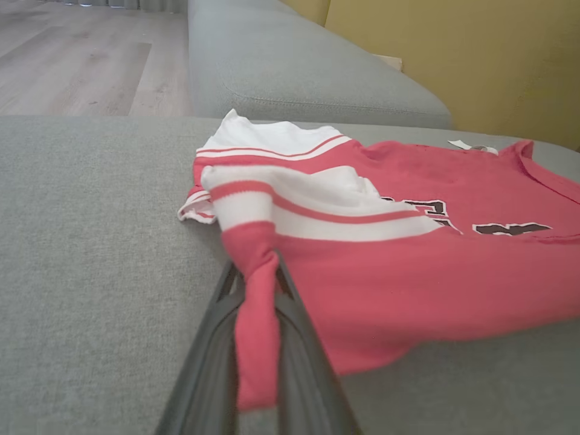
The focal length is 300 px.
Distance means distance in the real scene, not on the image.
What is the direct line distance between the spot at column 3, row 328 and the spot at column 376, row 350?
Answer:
About 175 mm.
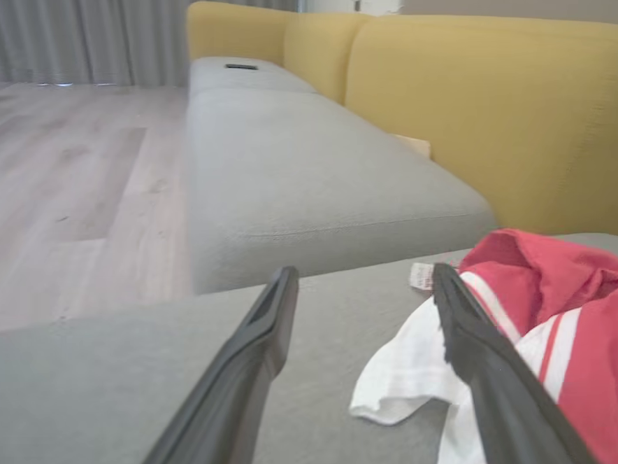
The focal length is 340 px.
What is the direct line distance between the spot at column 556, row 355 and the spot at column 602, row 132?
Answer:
About 550 mm.
